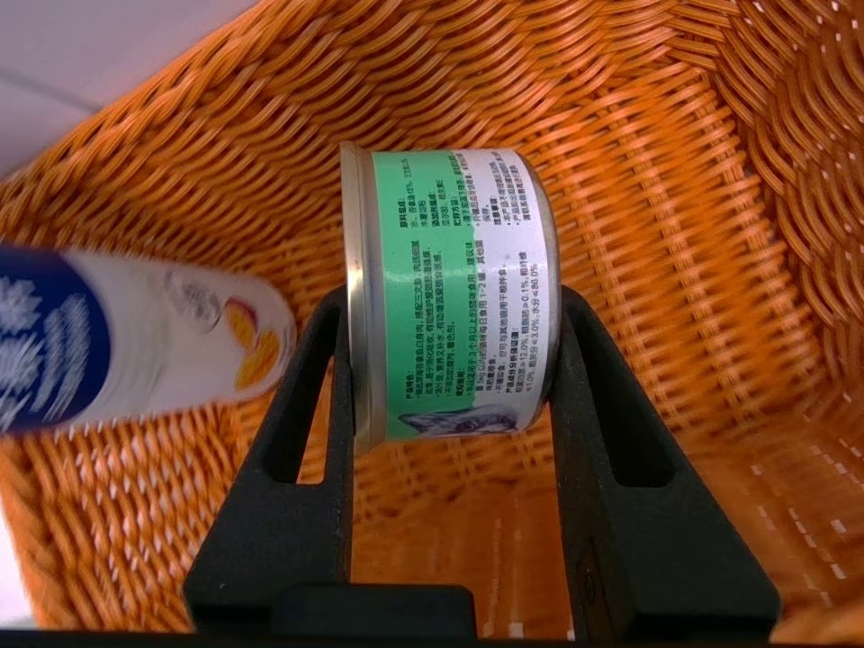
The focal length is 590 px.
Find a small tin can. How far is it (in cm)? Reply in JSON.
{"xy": [447, 217], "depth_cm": 9.6}
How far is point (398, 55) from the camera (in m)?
0.185
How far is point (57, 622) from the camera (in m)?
0.195
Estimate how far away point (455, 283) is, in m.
0.093
